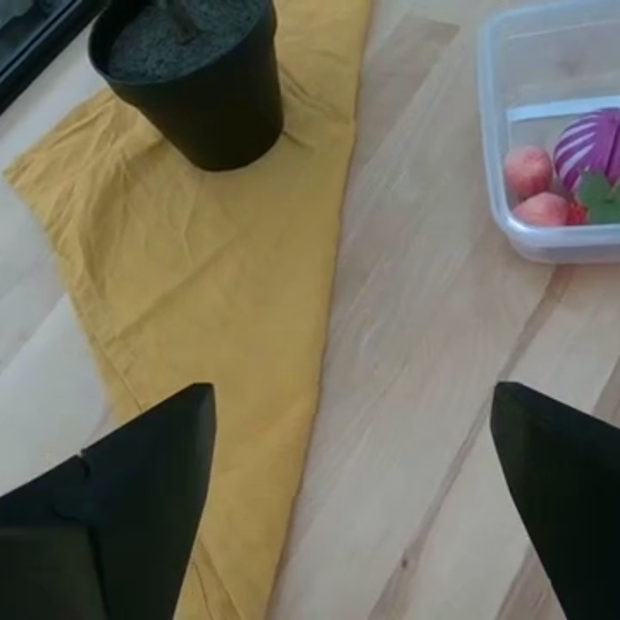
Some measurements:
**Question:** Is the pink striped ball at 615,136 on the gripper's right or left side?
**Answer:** Right!

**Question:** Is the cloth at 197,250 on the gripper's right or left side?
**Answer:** Left!

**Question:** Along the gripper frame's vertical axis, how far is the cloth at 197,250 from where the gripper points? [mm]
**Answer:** It's 31 millimetres down.

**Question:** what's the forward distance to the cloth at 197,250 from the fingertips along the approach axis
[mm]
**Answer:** Around 269 millimetres forward.

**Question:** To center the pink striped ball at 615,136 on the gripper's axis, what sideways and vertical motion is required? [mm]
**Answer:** Move 149 millimetres right and 44 millimetres up.

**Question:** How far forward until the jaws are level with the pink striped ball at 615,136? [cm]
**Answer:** About 20.5 centimetres, forward only.

